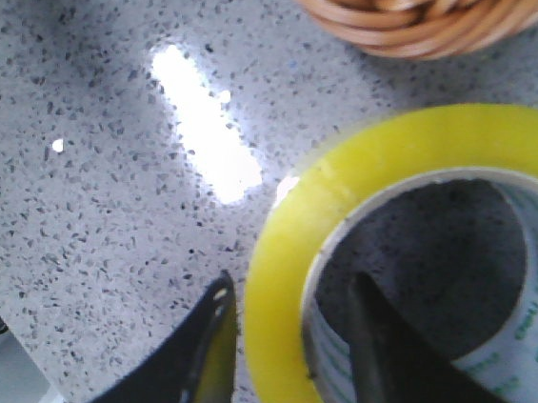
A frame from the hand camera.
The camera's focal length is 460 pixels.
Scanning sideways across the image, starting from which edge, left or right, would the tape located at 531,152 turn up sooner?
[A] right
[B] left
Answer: [A] right
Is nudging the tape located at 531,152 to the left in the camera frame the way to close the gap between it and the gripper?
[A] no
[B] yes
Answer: [B] yes
